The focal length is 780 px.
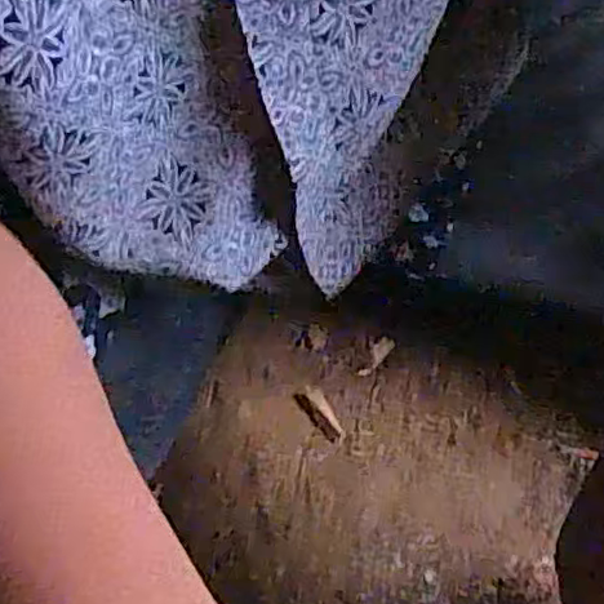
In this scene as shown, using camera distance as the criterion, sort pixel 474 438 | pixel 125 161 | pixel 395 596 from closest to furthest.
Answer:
pixel 125 161
pixel 395 596
pixel 474 438

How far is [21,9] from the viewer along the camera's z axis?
204 millimetres

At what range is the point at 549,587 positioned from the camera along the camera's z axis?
476 mm

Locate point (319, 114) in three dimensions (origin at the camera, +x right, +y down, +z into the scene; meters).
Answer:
(0.007, -0.075, 0.307)

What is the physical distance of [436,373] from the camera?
556 millimetres

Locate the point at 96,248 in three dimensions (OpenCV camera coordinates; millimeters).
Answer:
(-82, -22, 311)

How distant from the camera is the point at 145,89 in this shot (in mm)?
272

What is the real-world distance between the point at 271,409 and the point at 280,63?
11.50 inches

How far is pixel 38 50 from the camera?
0.710 feet

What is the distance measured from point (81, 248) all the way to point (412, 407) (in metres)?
0.295

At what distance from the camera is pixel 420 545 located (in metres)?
0.486

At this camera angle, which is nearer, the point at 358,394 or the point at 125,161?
the point at 125,161

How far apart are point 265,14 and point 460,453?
34.5 cm

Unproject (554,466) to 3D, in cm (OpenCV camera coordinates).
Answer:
(16.3, 10.5, 52.0)

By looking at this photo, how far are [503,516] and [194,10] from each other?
14.64 inches

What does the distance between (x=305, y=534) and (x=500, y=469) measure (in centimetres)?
13.3

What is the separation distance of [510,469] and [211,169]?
31.1 centimetres

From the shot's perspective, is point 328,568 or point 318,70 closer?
point 318,70

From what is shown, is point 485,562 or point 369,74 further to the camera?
point 485,562

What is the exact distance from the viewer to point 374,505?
499mm

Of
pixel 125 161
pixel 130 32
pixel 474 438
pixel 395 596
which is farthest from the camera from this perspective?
pixel 474 438

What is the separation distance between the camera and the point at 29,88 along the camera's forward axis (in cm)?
22.5

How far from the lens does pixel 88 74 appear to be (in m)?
0.245
